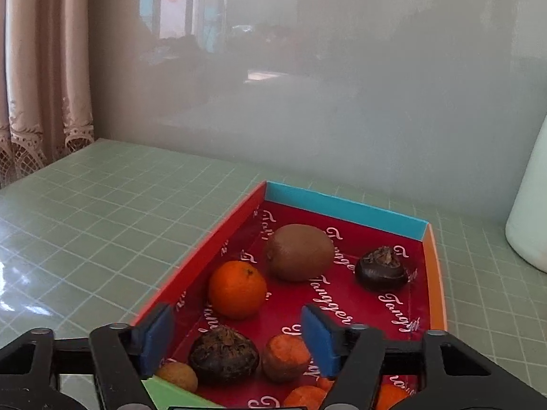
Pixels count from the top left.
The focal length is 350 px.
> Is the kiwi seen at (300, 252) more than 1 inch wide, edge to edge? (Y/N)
Y
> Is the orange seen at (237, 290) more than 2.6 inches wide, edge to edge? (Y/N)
N
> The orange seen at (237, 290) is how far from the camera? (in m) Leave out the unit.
0.24
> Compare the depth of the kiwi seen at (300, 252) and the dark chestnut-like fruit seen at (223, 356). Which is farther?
kiwi
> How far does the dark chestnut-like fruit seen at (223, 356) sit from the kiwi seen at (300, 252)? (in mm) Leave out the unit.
114
